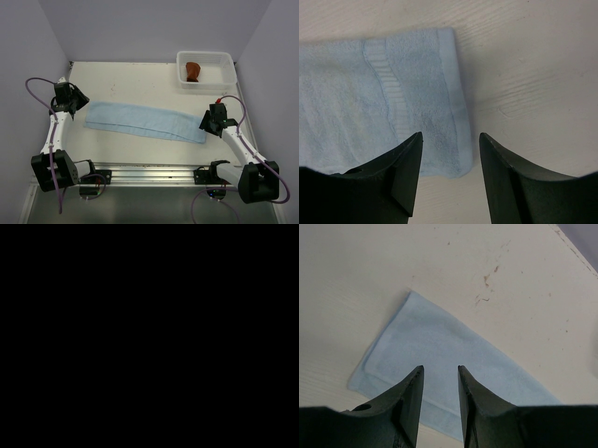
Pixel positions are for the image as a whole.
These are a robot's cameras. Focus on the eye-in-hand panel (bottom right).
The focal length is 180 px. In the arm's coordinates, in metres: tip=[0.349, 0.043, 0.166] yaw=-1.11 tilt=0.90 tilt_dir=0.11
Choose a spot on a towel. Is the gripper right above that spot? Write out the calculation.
Towel: at (439, 340)
Where the gripper would land: (406, 351)
Offset right in the picture ≈ 0.056 m
Offset up in the picture ≈ 0.017 m
Picture right, in the arm's axes = (cos(yaw), sin(yaw)) = (cos(-1.11), sin(-1.11)) = (0.445, -0.896)
Picture up, in the arm's axes = (-sin(yaw), cos(yaw)) = (0.896, 0.445)
Move = offset right * picture right + offset up * picture up = 0.056 * (0.445, -0.896) + 0.017 * (0.896, 0.445) = (0.040, -0.043) m
Goal = tip + move = (0.349, 0.043) + (0.040, -0.043) = (0.389, 0.000) m
Distance to move = sqrt(0.040^2 + (-0.043)^2) = 0.059 m
Lined up (within 0.02 m)? 0.059 >= 0.02, so no
